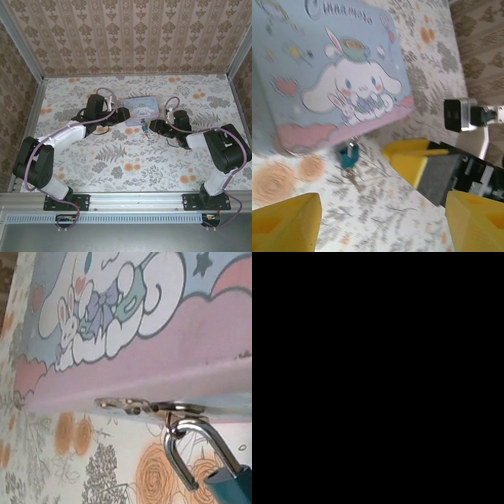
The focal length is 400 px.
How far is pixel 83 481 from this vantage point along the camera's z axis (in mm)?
287

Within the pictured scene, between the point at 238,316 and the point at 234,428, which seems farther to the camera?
the point at 234,428

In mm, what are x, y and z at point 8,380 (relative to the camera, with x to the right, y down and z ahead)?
(-149, 4, 554)

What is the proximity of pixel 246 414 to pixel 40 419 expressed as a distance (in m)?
0.300

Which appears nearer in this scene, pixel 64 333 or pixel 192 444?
pixel 64 333

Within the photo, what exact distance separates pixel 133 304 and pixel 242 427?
0.085 m

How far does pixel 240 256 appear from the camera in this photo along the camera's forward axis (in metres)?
0.068

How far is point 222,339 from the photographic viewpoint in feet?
0.223

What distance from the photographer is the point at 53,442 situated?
357 millimetres

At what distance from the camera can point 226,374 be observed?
0.229 ft

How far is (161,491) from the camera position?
20.2cm

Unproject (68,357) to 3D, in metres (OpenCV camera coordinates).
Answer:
(-0.018, -0.006, 0.134)

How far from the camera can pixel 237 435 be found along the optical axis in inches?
6.40

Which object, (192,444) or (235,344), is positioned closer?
(235,344)

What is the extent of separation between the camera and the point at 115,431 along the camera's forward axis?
0.852 ft

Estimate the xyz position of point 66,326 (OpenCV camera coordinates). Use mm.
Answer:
(-19, -17, 141)

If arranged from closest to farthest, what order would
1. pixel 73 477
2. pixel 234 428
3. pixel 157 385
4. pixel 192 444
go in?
pixel 157 385, pixel 234 428, pixel 192 444, pixel 73 477

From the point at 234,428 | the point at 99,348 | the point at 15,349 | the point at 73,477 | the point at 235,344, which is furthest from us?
the point at 15,349

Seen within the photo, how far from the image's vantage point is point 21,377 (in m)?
0.181

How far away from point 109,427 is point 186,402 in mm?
169

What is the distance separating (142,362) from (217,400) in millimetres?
23

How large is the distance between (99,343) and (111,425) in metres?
0.159
